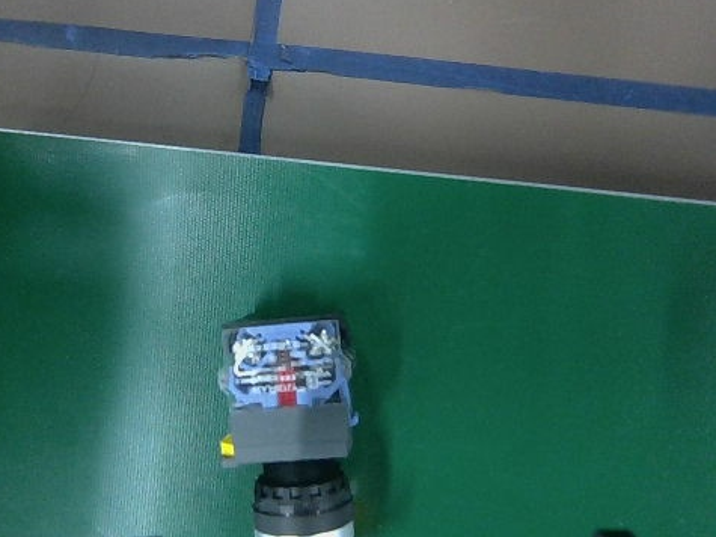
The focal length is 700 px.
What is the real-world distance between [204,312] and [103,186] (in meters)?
0.051

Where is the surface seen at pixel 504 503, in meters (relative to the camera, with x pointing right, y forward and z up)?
(0.046, 0.221, -0.074)

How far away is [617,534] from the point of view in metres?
0.140

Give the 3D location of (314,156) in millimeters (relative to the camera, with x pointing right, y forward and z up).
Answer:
(-18, 281, 45)

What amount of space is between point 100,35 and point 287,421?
0.178 metres

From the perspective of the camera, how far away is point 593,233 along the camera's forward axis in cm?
21.6

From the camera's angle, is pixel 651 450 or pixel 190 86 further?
pixel 190 86

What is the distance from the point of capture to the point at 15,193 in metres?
0.218

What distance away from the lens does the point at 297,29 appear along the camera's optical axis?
0.277 metres

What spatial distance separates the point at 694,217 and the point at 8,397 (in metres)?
0.223

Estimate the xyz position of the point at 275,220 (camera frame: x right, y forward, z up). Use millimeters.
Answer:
(-26, 218, 15)

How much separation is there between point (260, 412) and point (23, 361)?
0.084 meters

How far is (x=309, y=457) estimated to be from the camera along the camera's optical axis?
0.202 metres

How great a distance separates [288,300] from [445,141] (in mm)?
101

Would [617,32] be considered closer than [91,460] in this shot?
No

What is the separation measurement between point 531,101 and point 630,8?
0.162 feet

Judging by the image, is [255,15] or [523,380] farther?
[255,15]

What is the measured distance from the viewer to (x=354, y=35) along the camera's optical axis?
0.276m

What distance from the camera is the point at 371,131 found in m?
0.280

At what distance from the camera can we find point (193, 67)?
27.9 centimetres

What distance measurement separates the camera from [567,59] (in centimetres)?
27.5
